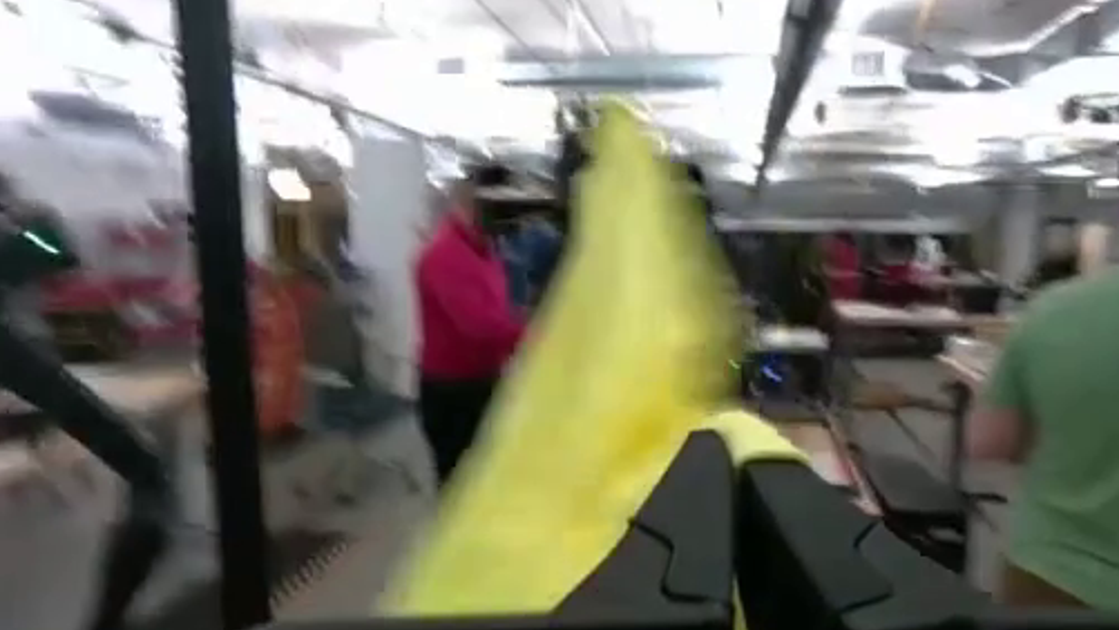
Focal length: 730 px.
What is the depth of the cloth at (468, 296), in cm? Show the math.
Real span: about 30.0 cm
Endpoints: (419, 299), (508, 294)
Apparent span = sqrt((508 - 419)^2 + (299 - 294)^2) = 89 px
Depth = focal length * real span / apparent span = 730 * 30.0 / 89 = 246.1 cm
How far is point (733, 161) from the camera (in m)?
5.034
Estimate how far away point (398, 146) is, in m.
4.652
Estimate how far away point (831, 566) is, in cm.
6.7
